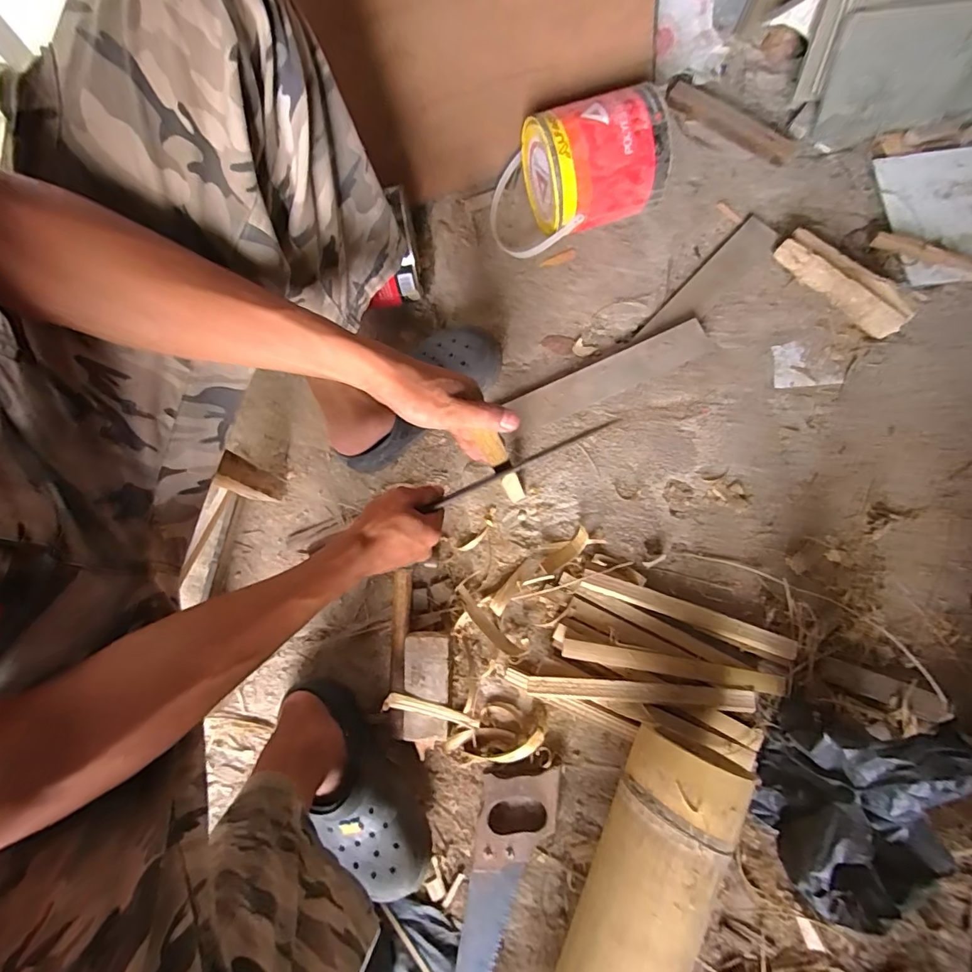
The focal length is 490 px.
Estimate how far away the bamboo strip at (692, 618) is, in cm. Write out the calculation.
Endpoints: (583, 577), (796, 654)
Real size ≈ 29.2 cm
Apparent size = sqrt((796 - 583)^2 + (654 - 577)^2) = 226 px
Distance = focal length * real size / apparent size = 490 * 29.2 / 226 = 63.3 cm
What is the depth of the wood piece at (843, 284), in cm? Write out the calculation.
Endpoints: (785, 239), (901, 329)
Real size ≈ 21.0 cm
Apparent size = sqrt((901 - 785)^2 + (329 - 239)^2) = 147 px
Distance = focal length * real size / apparent size = 490 * 21.0 / 147 = 70.0 cm
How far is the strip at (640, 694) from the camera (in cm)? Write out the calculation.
Endpoints: (526, 684), (755, 701)
Real size ≈ 28.3 cm
Apparent size = sqrt((755 - 526)^2 + (701 - 684)^2) = 230 px
Distance = focal length * real size / apparent size = 490 * 28.3 / 230 = 60.3 cm
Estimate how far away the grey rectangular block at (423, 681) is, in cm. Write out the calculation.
Endpoints: (427, 632), (425, 741)
Real size ≈ 14.3 cm
Apparent size = sqrt((427 - 425)^2 + (741 - 632)^2) = 109 px
Distance = focal length * real size / apparent size = 490 * 14.3 / 109 = 64.3 cm
